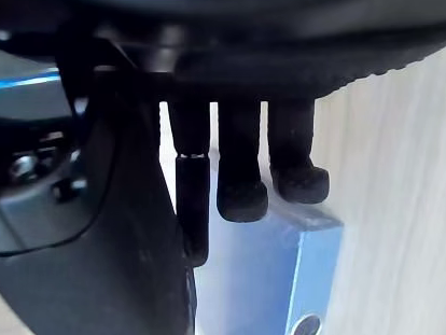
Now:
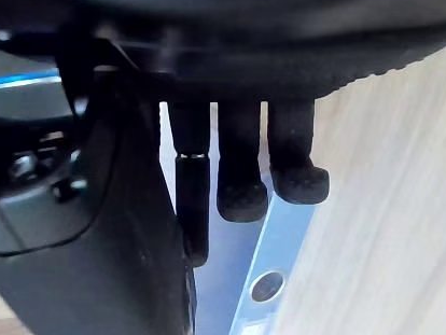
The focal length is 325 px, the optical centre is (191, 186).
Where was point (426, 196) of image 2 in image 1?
[436, 239]
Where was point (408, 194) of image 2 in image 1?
[420, 238]
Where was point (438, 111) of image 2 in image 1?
[432, 166]
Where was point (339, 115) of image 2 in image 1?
[345, 169]
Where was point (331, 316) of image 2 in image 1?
out of view
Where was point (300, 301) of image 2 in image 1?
out of view
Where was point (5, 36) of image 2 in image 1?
on the gripper
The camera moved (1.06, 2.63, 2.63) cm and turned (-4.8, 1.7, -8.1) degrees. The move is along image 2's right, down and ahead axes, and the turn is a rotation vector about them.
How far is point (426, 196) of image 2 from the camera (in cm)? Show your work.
Same point in image 1: (436, 239)
Lens distortion: small
Without the rotation = (436, 239) rotated by (4.8, -1.7, 8.1) degrees = (410, 243)
Shift in y = 243 - 196 = 47 px
Pixels from centre = 243 - 186 = 57 px
Depth = (focal length * move down - pixels from centre * move ahead) / shift = (325 * 2.63 - 57 * 2.63) / 47 = (854.75 - 149.91) / 47 = 704.84 / 47 = 15.0 cm
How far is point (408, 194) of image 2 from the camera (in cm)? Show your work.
Same point in image 1: (420, 238)
Lens distortion: small
Without the rotation = (420, 238) rotated by (4.8, -1.7, 8.1) degrees = (396, 240)
Shift in y = 240 - 194 = 46 px
Pixels from centre = 240 - 186 = 54 px
Depth = (focal length * move down - pixels from centre * move ahead) / shift = (325 * 2.63 - 54 * 2.63) / 46 = (854.75 - 142.02) / 46 = 712.73 / 46 = 15.5 cm
